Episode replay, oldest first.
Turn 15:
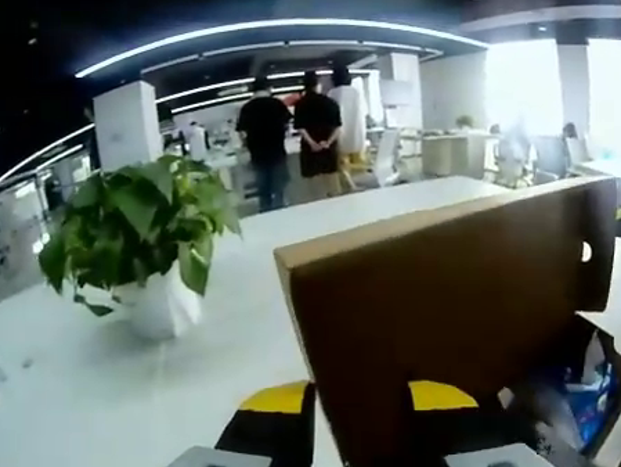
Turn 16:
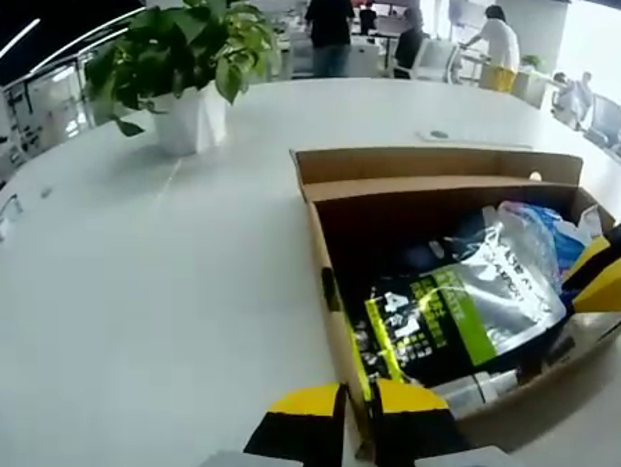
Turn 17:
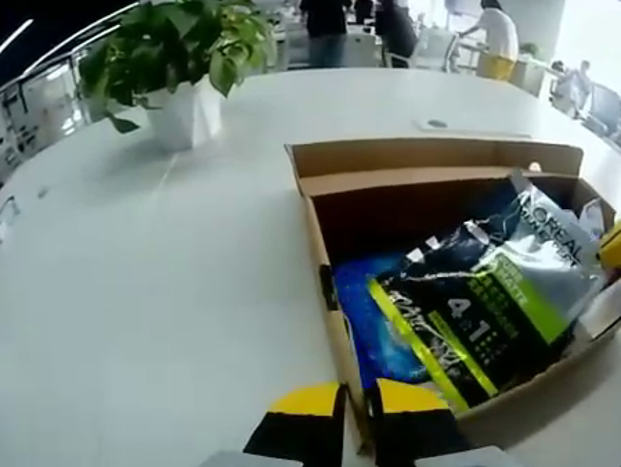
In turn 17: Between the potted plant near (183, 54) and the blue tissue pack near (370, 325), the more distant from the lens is the potted plant.
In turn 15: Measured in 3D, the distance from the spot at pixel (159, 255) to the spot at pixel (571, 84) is 18.1ft.
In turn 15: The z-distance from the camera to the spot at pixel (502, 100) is 13.5ft.
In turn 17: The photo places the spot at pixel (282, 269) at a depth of 0.9ft.
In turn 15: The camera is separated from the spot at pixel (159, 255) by 1.3ft.
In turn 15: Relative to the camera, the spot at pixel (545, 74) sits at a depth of 10.4ft.
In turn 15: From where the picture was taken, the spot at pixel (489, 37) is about 12.3ft away.
